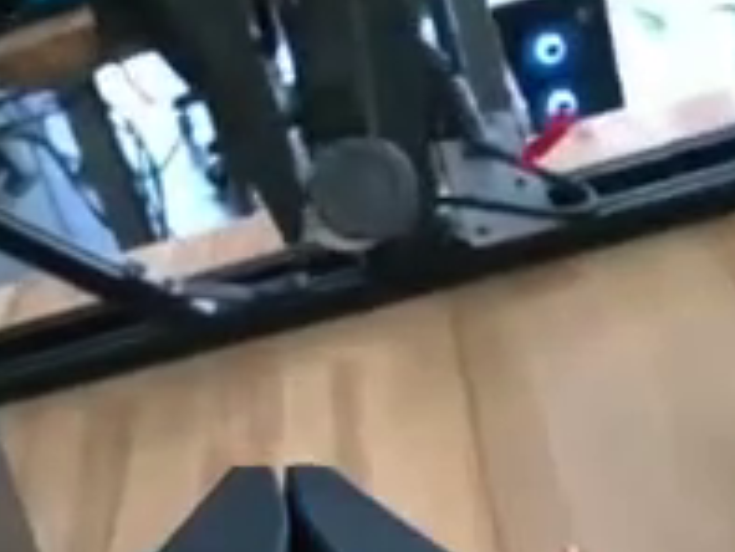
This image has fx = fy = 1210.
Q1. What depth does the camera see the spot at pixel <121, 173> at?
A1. approx. 1782 millimeters

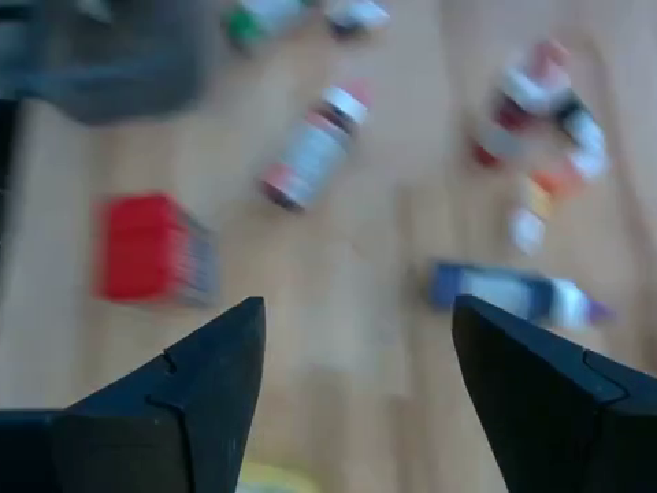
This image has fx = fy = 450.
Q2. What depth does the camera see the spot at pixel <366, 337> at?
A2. approx. 316 millimeters

